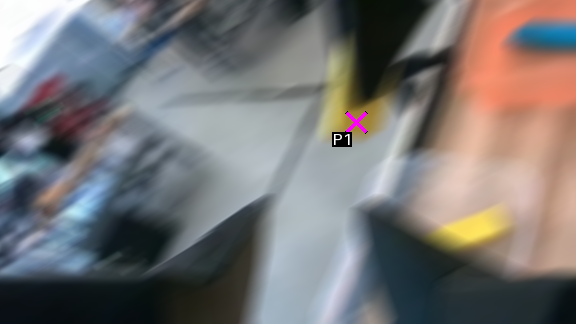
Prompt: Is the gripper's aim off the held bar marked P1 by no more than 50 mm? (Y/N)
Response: Y.

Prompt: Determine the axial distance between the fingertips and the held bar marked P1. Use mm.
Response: 70 mm.

